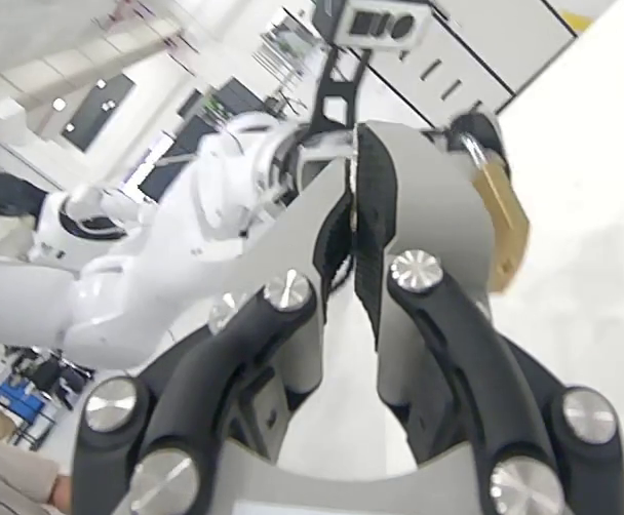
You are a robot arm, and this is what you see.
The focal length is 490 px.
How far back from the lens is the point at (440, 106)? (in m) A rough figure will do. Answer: Approximately 2.18 meters
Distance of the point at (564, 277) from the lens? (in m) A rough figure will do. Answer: Approximately 0.36 meters
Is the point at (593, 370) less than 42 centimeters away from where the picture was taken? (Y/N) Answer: Y
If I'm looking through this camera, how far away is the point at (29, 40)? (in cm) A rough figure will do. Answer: Approximately 496 centimeters
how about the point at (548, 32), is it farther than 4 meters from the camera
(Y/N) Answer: N
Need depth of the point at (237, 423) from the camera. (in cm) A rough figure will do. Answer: Approximately 8 centimeters
